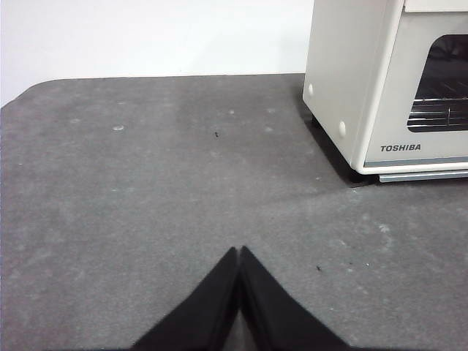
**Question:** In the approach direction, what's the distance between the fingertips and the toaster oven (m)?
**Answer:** 0.19

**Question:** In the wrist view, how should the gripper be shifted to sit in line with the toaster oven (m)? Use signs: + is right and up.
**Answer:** 0.13, 0.05

